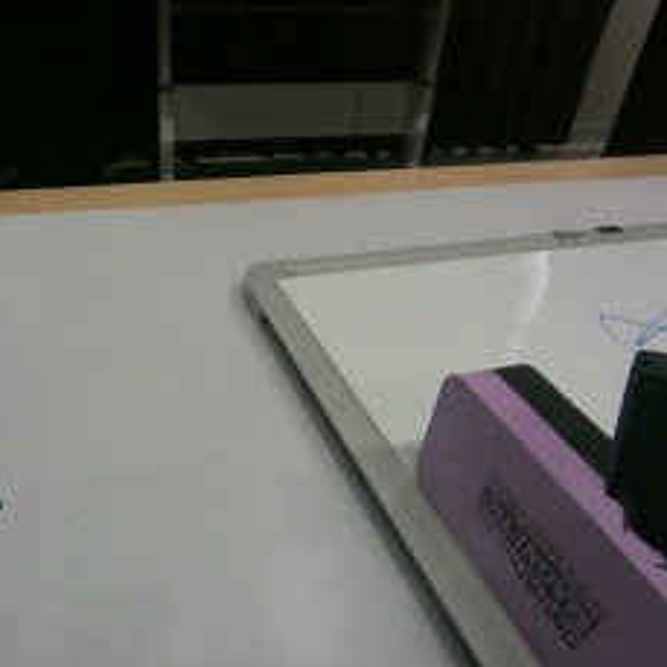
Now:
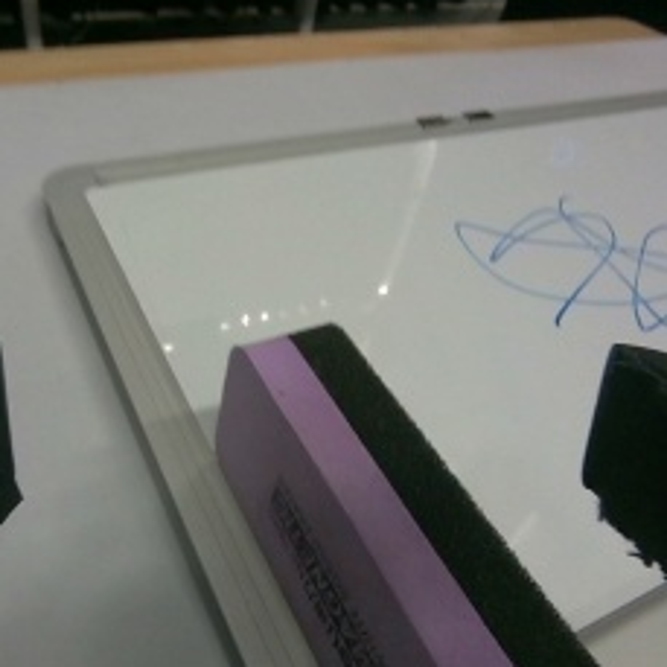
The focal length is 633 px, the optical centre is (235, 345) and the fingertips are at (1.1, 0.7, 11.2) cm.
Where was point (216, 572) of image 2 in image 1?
[427, 560]
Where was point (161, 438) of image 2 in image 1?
[369, 462]
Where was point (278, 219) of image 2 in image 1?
[440, 307]
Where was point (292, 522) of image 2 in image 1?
[503, 511]
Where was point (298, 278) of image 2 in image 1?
[464, 352]
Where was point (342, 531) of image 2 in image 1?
[558, 502]
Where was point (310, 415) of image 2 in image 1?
[520, 420]
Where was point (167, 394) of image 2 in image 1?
[368, 431]
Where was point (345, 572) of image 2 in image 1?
[560, 538]
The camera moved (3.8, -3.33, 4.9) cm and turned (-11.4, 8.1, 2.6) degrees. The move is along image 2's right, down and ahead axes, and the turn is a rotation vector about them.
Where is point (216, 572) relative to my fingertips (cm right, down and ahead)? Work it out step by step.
In image 1: (427, 560)
Lens distortion: small
With the camera's turn undone = (427, 560) rotated by (11.4, -8.1, -2.6) degrees = (332, 416)
Disparity in y = 416 - 572 = -156 px
Pixels from centre = 416 - 345 = 71 px
Depth = (focal length · move down - pixels from centre · move ahead) / disparity = (633 · (-3.33) - 71 · 4.9) / (-156) = (-2107.89 - 347.9) / (-156) = -2455.79 / (-156) = 15.7 cm
Right of the camera = (x - centre x) · depth / focal length = (216 - 235) · 15.7 / 633 = -0.5 cm
Down from the camera = (y - centre y) · depth / focal length = (572 - 345) · 15.7 / 633 = 5.6 cm
Offset = (right, down, depth) - fingertips = (-0.5, 5.6, 15.7) - (1.1, 0.7, 11.2) = (-1.6, 4.9, 4.5) cm
If I closed now, would that point be between the fingertips? no
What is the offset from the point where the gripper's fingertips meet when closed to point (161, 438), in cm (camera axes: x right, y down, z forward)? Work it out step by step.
In image 1: (369, 462)
Lens distortion: small
With the camera's turn undone = (369, 462) rotated by (11.4, -8.1, -2.6) degrees = (278, 330)
Disparity in x = 278 - 161 = 117 px
Pixels from centre = 278 - 235 = 43 px
Depth = (focal length · move right - pixels from centre · move ahead) / disparity = (633 · 3.8 - 43 · 4.9) / 117 = (2405.4 - 210.7) / 117 = 2194.7 / 117 = 18.8 cm
Right of the camera = (x - centre x) · depth / focal length = (161 - 235) · 18.8 / 633 = -2.2 cm
Down from the camera = (y - centre y) · depth / focal length = (438 - 345) · 18.8 / 633 = 2.8 cm
Offset = (right, down, depth) - fingertips = (-2.2, 2.8, 18.8) - (1.1, 0.7, 11.2) = (-3.3, 2.1, 7.6) cm
If I closed now, would that point be between the fingertips? no
